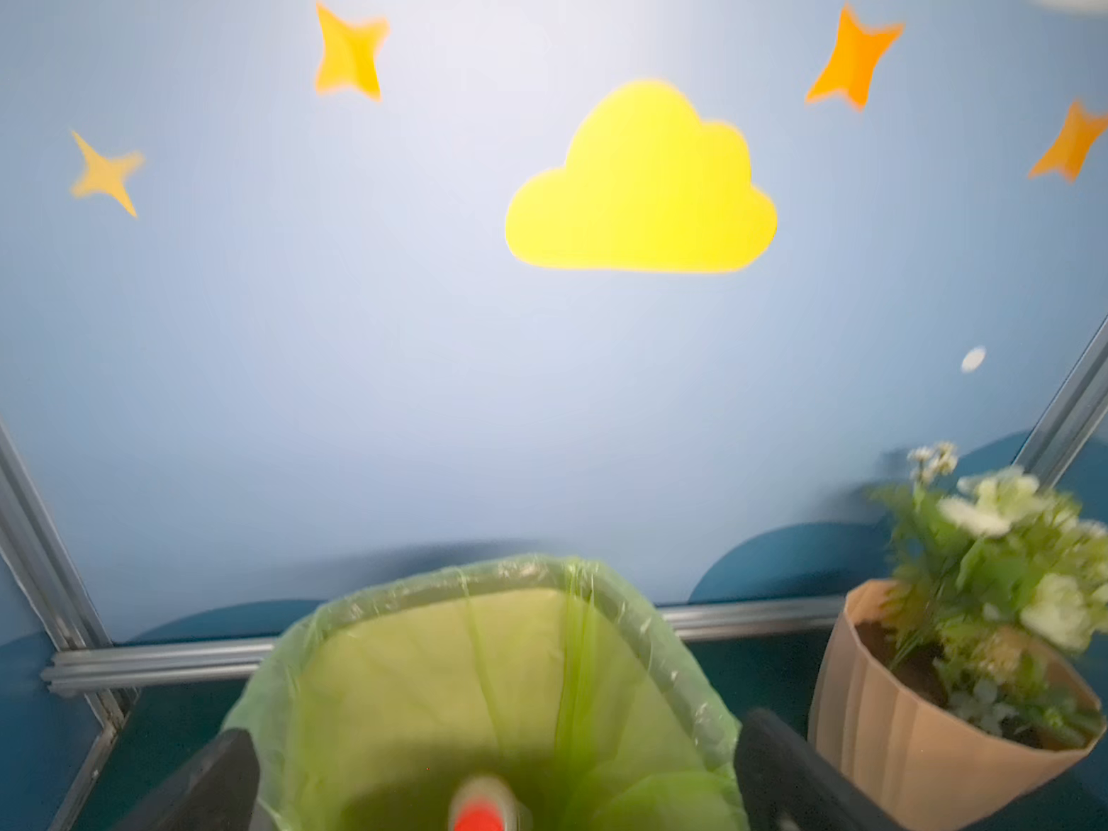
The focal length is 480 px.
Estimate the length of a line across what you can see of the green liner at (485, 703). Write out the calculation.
Real span ≈ 26.4 cm
Edges: (236, 703), (723, 703)
Apparent span = 723 - 236 = 487 px
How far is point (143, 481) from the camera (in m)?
0.46
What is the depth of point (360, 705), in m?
0.34
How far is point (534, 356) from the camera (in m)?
0.45
